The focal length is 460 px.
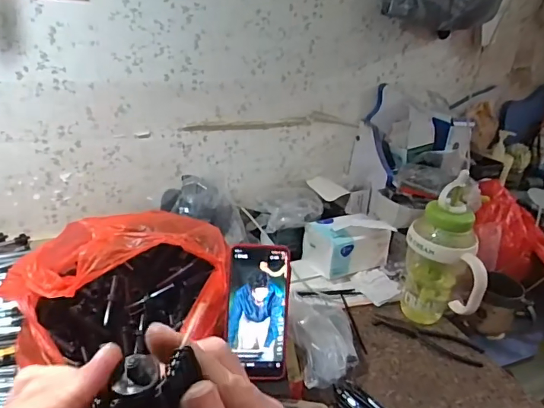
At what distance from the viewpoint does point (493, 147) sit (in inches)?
46.34

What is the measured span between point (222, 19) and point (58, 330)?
553mm

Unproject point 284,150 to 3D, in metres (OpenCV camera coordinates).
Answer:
(0.026, -0.114, 0.966)

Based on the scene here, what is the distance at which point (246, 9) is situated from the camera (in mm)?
799

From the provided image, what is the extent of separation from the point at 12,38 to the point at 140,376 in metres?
0.665

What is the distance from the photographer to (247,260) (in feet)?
1.884

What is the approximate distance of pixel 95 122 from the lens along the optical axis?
2.544ft

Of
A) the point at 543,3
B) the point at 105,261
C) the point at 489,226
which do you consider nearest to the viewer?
the point at 105,261

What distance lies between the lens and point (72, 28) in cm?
69.7

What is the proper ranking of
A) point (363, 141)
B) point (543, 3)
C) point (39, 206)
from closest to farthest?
point (39, 206) → point (363, 141) → point (543, 3)

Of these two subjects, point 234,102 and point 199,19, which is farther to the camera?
point 234,102

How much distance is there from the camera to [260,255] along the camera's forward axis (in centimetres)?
57.5

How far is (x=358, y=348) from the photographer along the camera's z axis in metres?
0.706

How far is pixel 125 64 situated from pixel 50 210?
11.53 inches

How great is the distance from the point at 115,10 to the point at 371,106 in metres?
0.560

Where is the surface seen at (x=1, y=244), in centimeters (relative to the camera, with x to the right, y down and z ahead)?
(-45.4, 6.8, 76.5)

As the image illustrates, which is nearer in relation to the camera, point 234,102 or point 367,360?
point 367,360

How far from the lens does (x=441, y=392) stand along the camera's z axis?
0.656 metres

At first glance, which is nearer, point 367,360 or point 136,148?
point 367,360

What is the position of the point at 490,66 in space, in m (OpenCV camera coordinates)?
(0.534, -0.335, 1.111)

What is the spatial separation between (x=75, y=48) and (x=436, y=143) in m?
0.758

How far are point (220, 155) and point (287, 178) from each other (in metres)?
0.185

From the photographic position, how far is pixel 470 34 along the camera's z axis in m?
1.032
